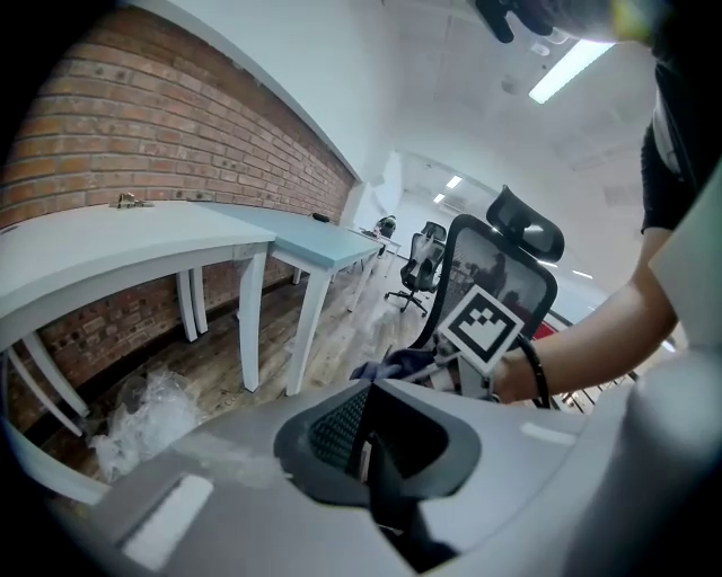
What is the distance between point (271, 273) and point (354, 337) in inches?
37.07

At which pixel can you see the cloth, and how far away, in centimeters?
(389,364), 21.0 centimeters

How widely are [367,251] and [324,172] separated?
1232mm

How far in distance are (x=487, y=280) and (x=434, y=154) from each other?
2.48m

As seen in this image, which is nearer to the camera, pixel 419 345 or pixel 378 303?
pixel 419 345

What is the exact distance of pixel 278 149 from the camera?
2.732 ft

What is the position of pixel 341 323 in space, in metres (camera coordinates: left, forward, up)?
(0.235, 1.521, -0.256)

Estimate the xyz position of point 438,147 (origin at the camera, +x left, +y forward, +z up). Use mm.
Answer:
(-1004, 1873, 2117)

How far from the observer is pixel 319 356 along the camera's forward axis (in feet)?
3.57

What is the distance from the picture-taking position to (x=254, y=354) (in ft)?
2.00

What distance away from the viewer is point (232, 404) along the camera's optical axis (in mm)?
590

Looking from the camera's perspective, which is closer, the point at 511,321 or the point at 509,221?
the point at 511,321

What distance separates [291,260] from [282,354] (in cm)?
73.9

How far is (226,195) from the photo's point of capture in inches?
27.18

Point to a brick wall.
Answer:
(170, 136)

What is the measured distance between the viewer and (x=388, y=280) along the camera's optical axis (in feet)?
11.29

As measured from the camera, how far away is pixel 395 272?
4.37 m

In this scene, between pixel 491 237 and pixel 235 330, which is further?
pixel 235 330

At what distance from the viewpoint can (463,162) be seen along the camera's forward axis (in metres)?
1.88
